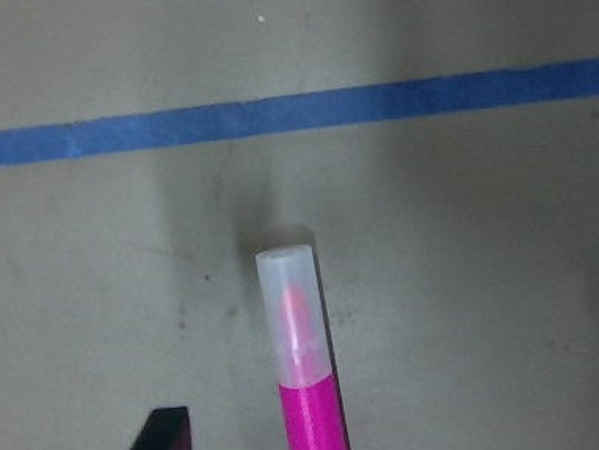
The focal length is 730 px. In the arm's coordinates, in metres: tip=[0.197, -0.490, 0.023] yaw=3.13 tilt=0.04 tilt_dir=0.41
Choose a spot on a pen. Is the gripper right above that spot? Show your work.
Pen: at (312, 406)
Spot straight below the gripper: (403, 360)
Error right in the picture: about -0.024 m
Error up in the picture: about -0.012 m
Picture right, in the arm's axes = (cos(yaw), sin(yaw)) = (cos(3.13), sin(3.13)) = (-1.000, 0.012)
Picture up, in the arm's axes = (-sin(yaw), cos(yaw)) = (-0.012, -1.000)
Move = error right * picture right + error up * picture up = -0.024 * (-1.000, 0.012) + (-0.012) * (-0.012, -1.000) = (0.024, 0.012) m
New position = tip + move = (0.197, -0.490) + (0.024, 0.012) = (0.221, -0.478) m
Length of the move = sqrt(0.024^2 + 0.012^2) = 0.027 m
Lined up (within 0.02 m)? 0.027 >= 0.02, so no
